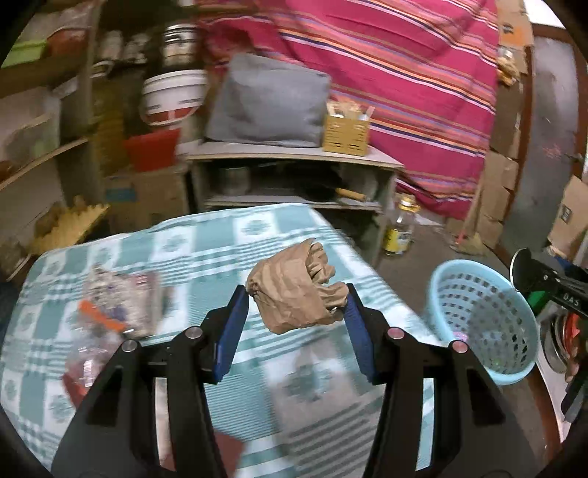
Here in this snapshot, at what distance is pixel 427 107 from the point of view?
0.927 m

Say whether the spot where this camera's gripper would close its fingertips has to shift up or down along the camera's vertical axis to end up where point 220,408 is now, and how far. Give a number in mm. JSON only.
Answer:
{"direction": "down", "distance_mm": 132}

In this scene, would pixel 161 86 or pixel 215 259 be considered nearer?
pixel 215 259

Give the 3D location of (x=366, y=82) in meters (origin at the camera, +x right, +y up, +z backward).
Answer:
(0.345, 0.721, -0.865)

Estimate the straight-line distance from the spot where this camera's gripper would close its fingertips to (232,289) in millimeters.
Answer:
194

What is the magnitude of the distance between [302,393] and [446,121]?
141.6cm

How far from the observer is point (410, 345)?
0.065 m

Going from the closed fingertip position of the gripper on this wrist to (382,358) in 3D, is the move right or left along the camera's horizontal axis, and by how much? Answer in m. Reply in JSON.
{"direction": "right", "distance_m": 0.030}

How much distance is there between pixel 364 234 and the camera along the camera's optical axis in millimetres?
1023

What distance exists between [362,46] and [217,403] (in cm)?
129.7

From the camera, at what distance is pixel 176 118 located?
2.459ft

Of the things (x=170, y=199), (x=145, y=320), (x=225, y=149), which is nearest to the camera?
(x=145, y=320)

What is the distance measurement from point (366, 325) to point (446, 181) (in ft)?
4.886

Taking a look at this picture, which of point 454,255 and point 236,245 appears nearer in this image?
point 236,245

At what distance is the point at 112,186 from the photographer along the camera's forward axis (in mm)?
603

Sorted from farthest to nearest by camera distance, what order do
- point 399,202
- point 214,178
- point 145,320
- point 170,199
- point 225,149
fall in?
point 399,202 > point 214,178 > point 225,149 > point 170,199 > point 145,320

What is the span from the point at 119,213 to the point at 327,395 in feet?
2.781

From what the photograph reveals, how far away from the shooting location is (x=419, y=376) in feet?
0.165

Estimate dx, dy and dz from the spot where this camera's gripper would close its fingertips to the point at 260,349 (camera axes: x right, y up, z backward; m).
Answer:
(-0.037, -0.092, -0.095)

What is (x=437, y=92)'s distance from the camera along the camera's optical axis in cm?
87.7

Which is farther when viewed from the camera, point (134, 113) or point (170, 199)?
point (134, 113)

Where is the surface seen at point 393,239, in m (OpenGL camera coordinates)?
(0.515, -0.030, -1.094)

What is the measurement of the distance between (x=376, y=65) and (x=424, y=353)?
1207 millimetres

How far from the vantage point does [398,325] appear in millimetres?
246

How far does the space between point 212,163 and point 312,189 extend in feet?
1.338

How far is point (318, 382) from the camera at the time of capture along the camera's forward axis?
0.192m

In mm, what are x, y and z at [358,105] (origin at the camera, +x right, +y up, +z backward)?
(292, 582, -883)
